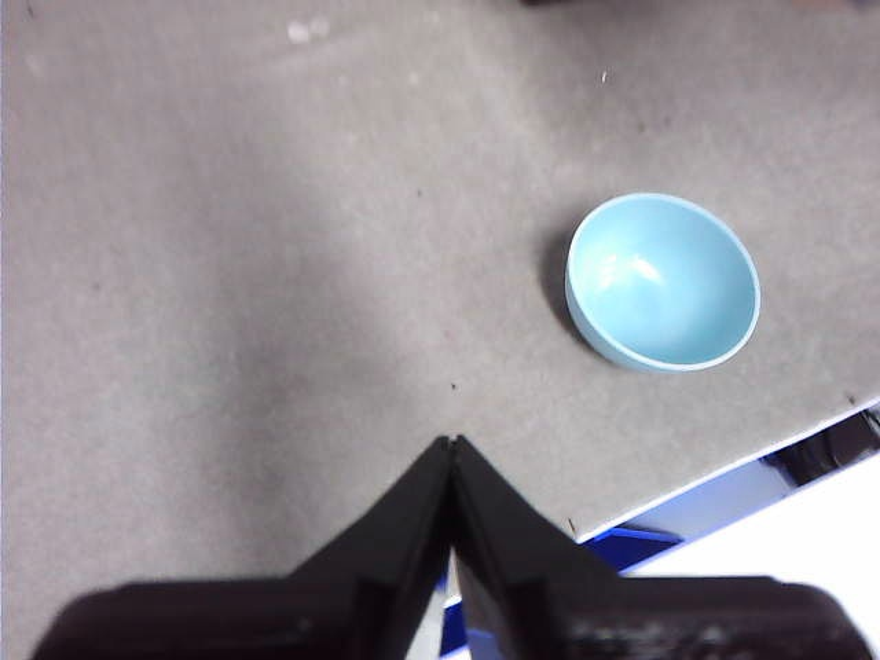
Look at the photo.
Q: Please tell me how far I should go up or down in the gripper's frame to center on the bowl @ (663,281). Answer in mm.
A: 47 mm down
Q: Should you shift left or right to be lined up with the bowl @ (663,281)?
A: right
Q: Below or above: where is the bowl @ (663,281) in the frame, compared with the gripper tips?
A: above
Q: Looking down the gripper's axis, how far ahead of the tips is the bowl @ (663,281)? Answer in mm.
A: 309 mm
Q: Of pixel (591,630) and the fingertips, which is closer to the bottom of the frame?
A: pixel (591,630)
